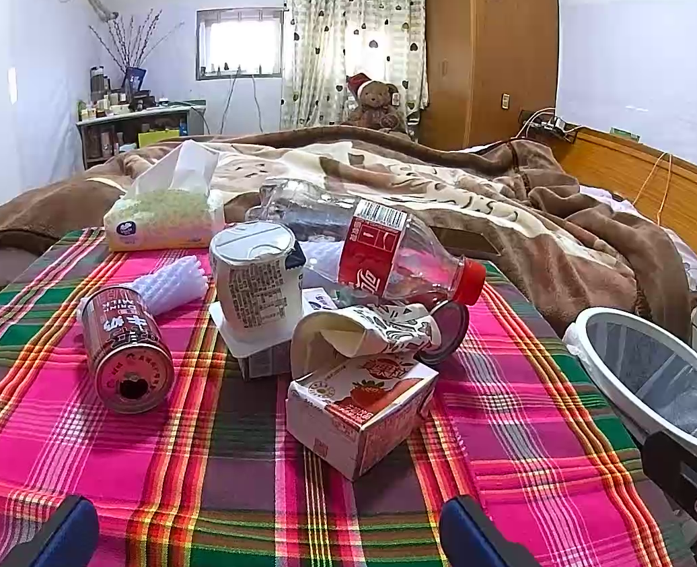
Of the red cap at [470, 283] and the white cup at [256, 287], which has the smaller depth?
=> white cup
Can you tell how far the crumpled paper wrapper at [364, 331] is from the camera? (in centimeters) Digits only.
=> 20.9
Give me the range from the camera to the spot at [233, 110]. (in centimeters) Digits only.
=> 254.9
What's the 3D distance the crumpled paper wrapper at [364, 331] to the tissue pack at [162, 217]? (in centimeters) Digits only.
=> 33.1
